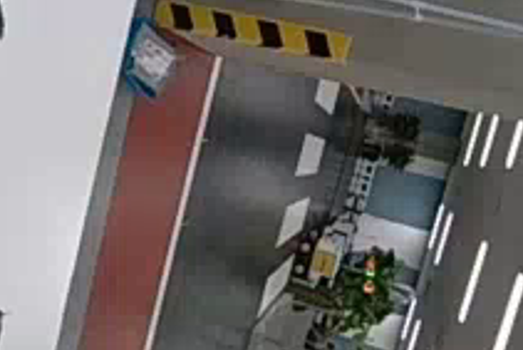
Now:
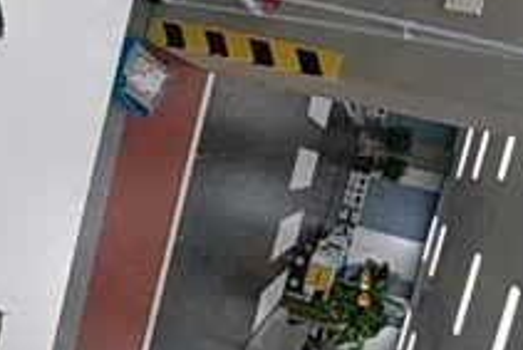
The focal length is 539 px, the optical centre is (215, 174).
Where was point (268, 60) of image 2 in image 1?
[277, 42]
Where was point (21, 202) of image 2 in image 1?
[30, 166]
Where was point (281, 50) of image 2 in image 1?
[290, 32]
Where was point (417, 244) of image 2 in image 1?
[423, 232]
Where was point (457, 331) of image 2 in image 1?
[462, 319]
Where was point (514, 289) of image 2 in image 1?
[520, 277]
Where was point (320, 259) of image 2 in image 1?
[326, 246]
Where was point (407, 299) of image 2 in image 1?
[412, 286]
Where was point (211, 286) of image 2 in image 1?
[217, 271]
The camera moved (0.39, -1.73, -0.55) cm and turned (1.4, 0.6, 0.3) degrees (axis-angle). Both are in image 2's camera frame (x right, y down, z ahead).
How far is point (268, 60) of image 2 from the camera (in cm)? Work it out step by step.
Match in image 1: (277, 42)
Lens distortion: small
With the camera's turn undone = (277, 42) rotated by (-1.4, -0.6, -0.3) degrees = (270, 56)
Disparity in y = 56 - 60 = -4 px, too small to triangulate
Depth by eye: about 208.9 cm
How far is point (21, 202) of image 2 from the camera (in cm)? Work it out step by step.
Match in image 1: (30, 166)
Lens distortion: small
With the camera's turn undone = (30, 166) rotated by (-1.4, -0.6, -0.3) degrees = (24, 180)
Disparity in y = 180 - 202 = -22 px
Pixels from centre = 180 - 174 = 6 px
Depth = (focal length * move down - pixels from centre * move ahead) / disparity = (539 * (-1.73) - 6 * (-0.55)) / (-22) = (-932.47 - (-3.3)) / (-22) = -929.17 / (-22) = 42.2 cm
